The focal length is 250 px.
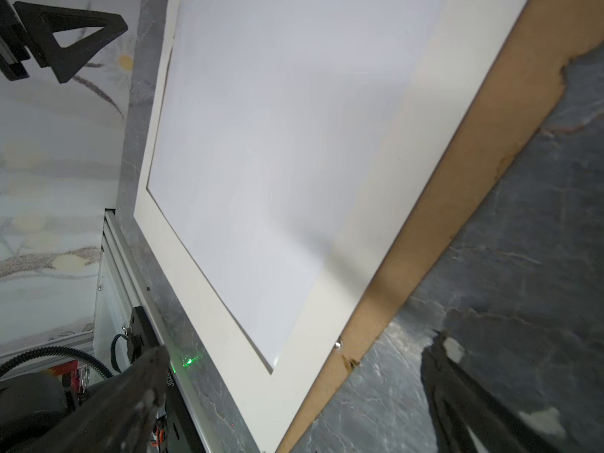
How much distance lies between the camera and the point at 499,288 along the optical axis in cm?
9.2

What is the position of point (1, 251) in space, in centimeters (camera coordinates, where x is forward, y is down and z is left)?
(38.3, 3.7, 47.2)

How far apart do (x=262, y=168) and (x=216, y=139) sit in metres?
0.06

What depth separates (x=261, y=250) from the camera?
165 millimetres

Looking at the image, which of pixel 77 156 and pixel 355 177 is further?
pixel 77 156

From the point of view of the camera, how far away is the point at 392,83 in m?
0.11

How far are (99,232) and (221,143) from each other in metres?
0.43

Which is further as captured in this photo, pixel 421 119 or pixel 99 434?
pixel 421 119

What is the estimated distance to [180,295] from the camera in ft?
0.82

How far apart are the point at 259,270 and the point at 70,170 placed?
42.3 cm

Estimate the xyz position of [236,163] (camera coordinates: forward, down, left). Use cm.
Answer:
(17.9, -4.3, 4.7)

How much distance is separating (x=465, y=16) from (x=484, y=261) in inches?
3.22

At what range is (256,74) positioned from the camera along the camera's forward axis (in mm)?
162

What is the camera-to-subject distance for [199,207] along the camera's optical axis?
0.22m

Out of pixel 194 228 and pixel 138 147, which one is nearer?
pixel 194 228

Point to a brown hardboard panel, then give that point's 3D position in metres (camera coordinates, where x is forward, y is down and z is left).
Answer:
(469, 176), at (0.096, -0.017, -0.061)

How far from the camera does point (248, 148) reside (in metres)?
0.17

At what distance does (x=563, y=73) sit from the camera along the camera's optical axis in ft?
0.26
